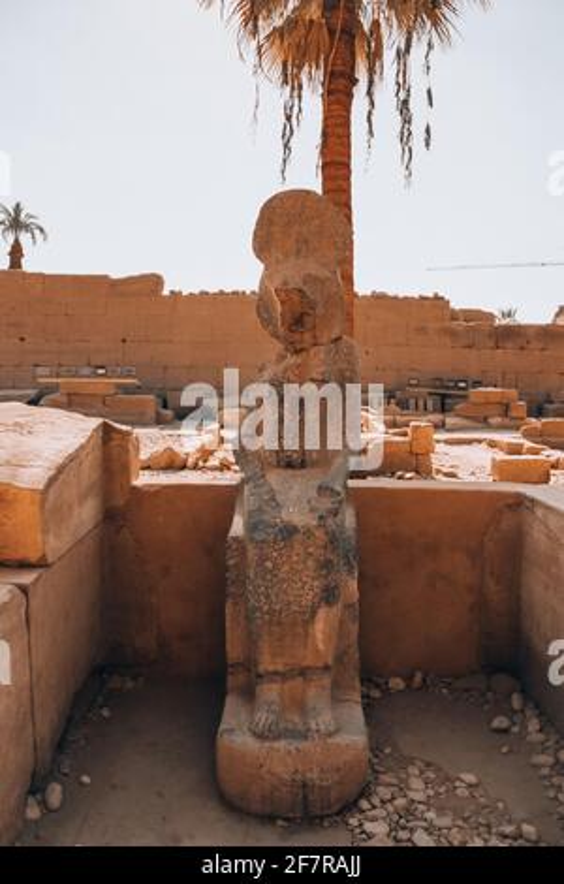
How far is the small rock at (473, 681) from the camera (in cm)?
326.0
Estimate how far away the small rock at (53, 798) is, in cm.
242.7
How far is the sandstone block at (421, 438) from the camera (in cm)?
766.0
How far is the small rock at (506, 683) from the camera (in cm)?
319.3
